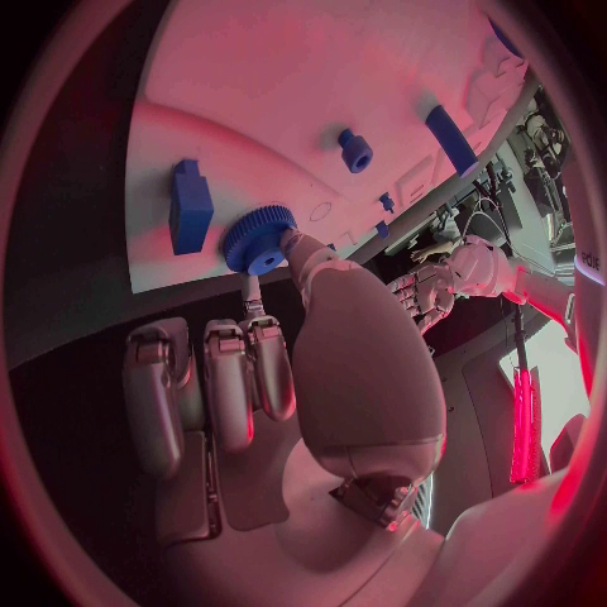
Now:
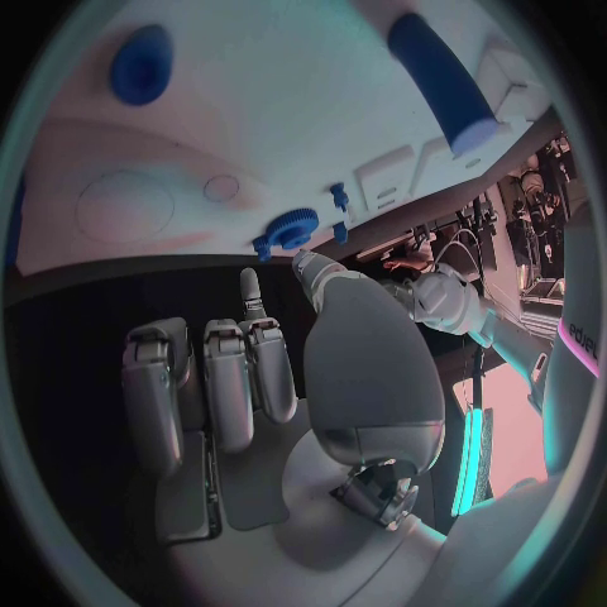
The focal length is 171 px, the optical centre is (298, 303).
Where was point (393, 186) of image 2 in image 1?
[421, 184]
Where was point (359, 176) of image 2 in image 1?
[399, 184]
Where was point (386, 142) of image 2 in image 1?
[416, 158]
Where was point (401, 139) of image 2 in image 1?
[425, 153]
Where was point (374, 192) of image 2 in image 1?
[409, 192]
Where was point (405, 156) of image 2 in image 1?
[428, 163]
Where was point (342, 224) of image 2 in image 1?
[382, 222]
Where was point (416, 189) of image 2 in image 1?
[437, 179]
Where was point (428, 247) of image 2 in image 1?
[452, 223]
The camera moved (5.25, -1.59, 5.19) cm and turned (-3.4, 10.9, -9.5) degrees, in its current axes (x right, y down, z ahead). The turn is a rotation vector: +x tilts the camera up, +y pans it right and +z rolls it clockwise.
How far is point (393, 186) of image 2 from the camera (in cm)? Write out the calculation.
Match in image 1: (421, 184)
Lens distortion: too large to triangulate
Depth ≈ 15.0 cm
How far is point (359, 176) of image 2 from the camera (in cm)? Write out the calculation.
Match in image 1: (399, 184)
Lens distortion: too large to triangulate
Depth ≈ 12.6 cm
